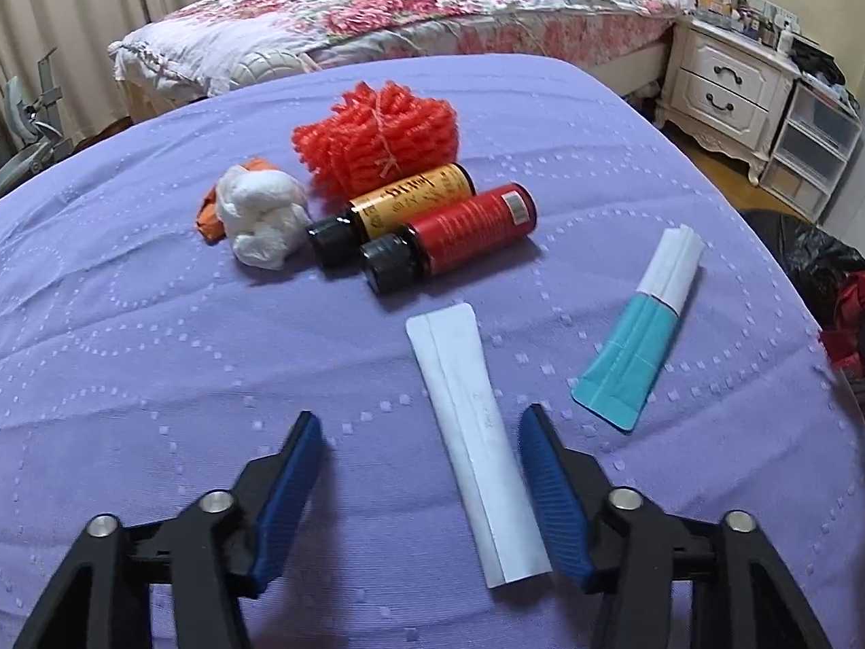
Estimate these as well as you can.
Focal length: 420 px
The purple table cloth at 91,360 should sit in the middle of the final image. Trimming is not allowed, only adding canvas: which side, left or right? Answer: left
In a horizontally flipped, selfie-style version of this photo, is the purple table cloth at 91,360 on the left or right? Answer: right
